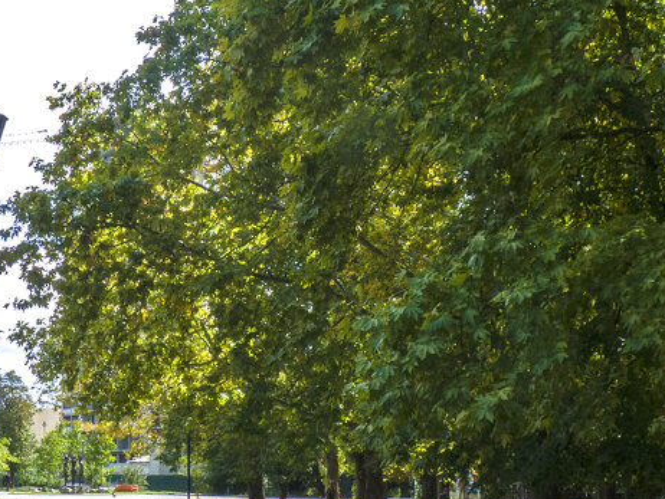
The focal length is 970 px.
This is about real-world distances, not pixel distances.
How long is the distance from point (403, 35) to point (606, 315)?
9.80 feet

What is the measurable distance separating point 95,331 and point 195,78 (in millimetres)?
5083

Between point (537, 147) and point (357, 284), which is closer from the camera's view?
point (537, 147)

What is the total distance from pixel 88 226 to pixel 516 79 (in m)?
9.37

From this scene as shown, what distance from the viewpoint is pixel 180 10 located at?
16887 millimetres

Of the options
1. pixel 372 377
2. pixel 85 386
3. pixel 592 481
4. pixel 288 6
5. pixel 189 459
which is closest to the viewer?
pixel 372 377

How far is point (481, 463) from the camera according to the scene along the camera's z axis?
1521 cm

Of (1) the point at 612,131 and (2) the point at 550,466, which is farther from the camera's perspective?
(2) the point at 550,466

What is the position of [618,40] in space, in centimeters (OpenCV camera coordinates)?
(257, -189, 975)

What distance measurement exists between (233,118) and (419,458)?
339 inches

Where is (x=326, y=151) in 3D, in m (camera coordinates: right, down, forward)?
(-0.09, -0.93, 9.59)

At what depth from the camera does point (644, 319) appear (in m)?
7.43

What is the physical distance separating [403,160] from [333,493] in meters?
32.8

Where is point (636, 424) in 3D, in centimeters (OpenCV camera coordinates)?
(376, 223, 1285)

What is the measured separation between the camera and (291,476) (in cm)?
4337

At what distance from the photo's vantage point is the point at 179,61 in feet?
55.6

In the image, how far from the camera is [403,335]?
8.05 meters

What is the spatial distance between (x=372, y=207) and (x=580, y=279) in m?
3.96

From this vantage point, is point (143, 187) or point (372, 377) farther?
point (143, 187)

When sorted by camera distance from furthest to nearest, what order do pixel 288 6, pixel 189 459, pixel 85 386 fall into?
1. pixel 189 459
2. pixel 85 386
3. pixel 288 6

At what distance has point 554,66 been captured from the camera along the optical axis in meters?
7.74

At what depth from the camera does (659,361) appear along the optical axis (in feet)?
26.4

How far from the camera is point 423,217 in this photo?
13388mm
